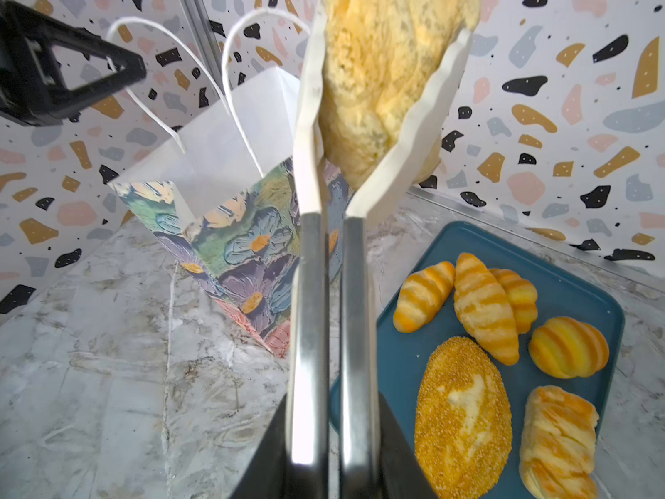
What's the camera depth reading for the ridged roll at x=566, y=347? Depth: 341 mm.
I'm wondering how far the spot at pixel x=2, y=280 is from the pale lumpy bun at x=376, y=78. Estimated: 736 mm.
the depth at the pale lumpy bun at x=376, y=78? Around 107 mm.
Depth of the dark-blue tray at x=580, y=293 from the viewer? I'd estimate 423 mm.
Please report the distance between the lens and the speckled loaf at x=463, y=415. Around 297 mm.
